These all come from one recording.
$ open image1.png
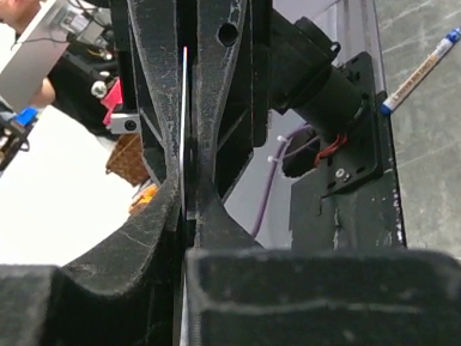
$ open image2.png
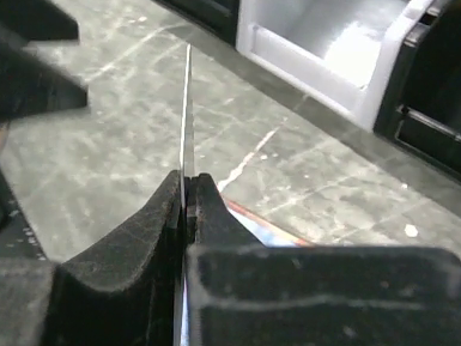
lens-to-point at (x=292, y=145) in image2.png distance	344 mm
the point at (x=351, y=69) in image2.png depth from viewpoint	338 mm
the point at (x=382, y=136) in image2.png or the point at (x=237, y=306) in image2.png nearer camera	the point at (x=237, y=306) in image2.png
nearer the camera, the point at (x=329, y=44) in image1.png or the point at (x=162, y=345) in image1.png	the point at (x=162, y=345) in image1.png
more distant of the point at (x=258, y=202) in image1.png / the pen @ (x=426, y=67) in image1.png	the point at (x=258, y=202) in image1.png
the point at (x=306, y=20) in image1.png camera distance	446 mm
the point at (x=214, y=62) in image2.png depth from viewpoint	395 mm
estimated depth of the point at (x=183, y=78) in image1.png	172 mm
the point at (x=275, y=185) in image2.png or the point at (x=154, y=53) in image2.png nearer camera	the point at (x=275, y=185) in image2.png
